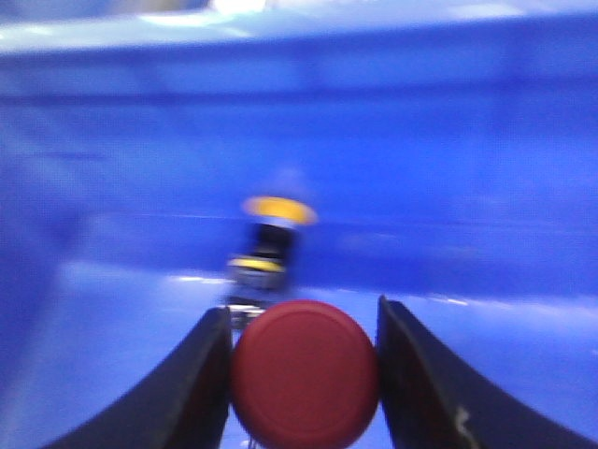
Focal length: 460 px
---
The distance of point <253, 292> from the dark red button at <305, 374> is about 14.5 cm.
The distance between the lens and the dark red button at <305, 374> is 10.4 cm.
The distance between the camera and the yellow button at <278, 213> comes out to 26.0 cm.
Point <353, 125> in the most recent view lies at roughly 18.2 cm from the camera.
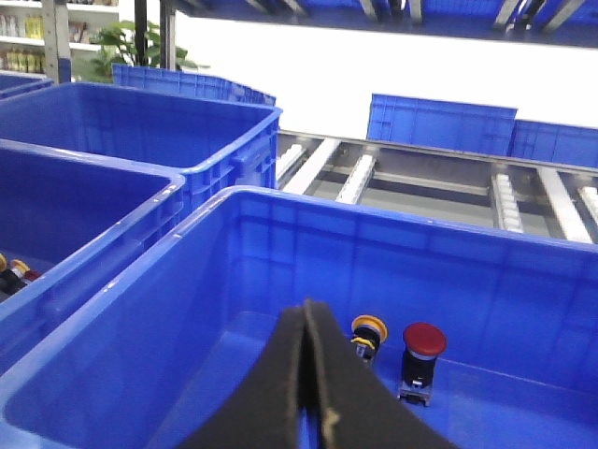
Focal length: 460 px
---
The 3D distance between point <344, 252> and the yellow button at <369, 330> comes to 8.3 cm.
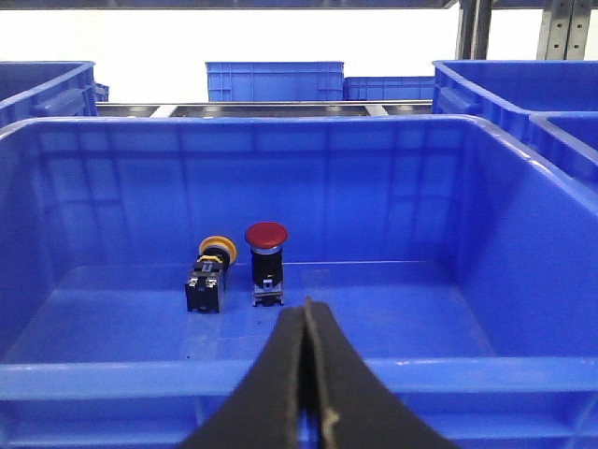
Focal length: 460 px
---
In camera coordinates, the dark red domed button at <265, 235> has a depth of 39.0 cm.
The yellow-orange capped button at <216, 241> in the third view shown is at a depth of 45.1 cm.
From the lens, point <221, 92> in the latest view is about 114.4 cm away.
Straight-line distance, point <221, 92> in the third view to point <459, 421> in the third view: 107.9 cm.
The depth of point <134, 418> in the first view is 7.0 cm.
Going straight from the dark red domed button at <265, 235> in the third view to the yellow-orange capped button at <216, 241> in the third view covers 8.2 cm.
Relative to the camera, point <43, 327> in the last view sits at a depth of 39.1 cm.
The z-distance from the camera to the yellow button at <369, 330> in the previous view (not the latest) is 46.0 cm.
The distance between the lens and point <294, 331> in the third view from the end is 10.9 cm.
